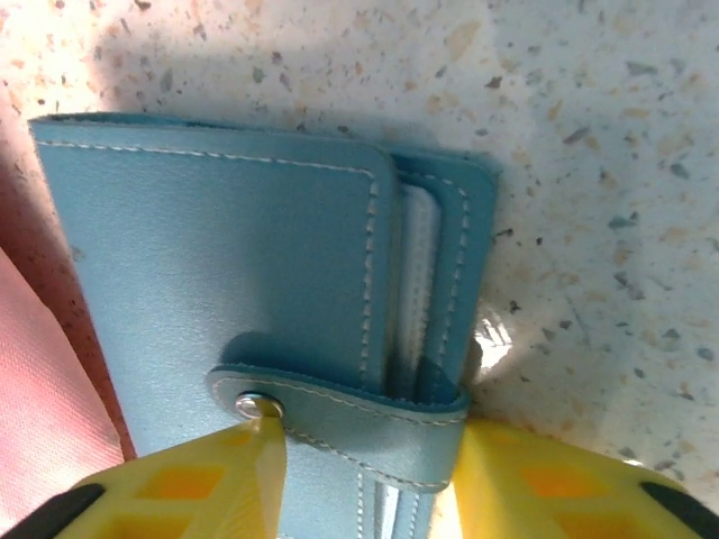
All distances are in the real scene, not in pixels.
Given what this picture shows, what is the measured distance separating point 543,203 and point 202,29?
0.064 meters

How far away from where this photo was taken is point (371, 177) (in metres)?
0.063

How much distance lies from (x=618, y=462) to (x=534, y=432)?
1.8cm

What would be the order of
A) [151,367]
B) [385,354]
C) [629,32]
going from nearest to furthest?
[629,32], [385,354], [151,367]

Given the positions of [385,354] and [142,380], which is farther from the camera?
[142,380]

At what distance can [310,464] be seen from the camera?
0.096m

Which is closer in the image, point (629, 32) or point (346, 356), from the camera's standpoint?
point (629, 32)

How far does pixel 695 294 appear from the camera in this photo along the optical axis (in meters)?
0.063

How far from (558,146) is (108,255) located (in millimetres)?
83

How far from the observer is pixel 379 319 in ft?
0.242

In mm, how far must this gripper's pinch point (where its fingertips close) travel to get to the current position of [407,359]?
25

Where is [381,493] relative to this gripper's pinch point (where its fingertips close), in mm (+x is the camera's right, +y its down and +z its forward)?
(3, 14, 3)

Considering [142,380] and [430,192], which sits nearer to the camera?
[430,192]

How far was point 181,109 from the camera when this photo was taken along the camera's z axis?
0.275 ft

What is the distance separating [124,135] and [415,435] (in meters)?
0.073

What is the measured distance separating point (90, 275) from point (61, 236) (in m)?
0.038

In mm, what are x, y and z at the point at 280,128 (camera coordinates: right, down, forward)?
(-14, -26, 78)

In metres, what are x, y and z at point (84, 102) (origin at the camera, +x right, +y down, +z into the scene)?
(-0.059, -0.037, 0.093)

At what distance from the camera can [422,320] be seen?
0.075m

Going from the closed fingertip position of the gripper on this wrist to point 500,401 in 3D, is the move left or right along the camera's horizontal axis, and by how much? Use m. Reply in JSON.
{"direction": "right", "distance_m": 0.025}

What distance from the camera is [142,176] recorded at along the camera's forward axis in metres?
0.075

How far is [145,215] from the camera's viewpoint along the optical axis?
0.078 metres

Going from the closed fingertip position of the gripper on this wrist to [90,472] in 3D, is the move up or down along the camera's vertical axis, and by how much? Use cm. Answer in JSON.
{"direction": "down", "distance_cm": 2.2}

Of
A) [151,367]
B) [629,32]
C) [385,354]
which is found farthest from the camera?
[151,367]

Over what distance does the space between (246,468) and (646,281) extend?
2.64 inches

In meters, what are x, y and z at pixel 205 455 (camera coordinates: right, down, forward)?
(-0.026, 0.030, 0.073)

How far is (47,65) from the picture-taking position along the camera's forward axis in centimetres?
9.3
